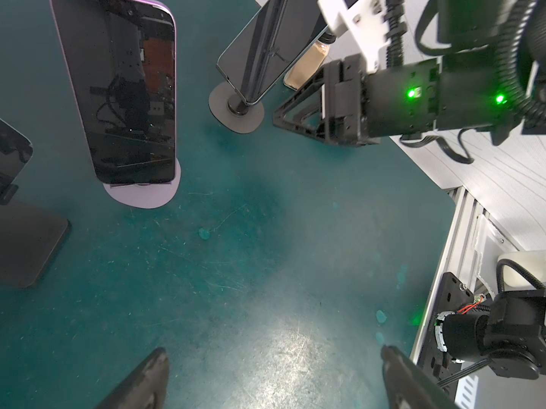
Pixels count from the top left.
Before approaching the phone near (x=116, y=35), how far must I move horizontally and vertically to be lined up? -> 10.5 cm to the left, 11.4 cm up
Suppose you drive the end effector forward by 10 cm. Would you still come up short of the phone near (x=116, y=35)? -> yes
